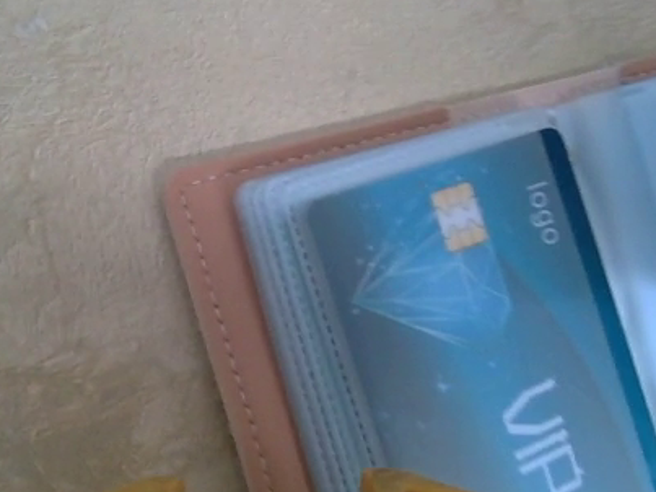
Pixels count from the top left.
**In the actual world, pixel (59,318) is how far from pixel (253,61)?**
58 millimeters.

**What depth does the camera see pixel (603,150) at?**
135 millimeters.

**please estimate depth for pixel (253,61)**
119 millimeters.

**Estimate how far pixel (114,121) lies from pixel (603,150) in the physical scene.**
97 millimeters.

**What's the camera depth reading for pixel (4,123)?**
102 millimeters.

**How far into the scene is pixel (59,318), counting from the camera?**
103 millimeters.

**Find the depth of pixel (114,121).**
109 millimeters.

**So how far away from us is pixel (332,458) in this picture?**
112 millimeters.

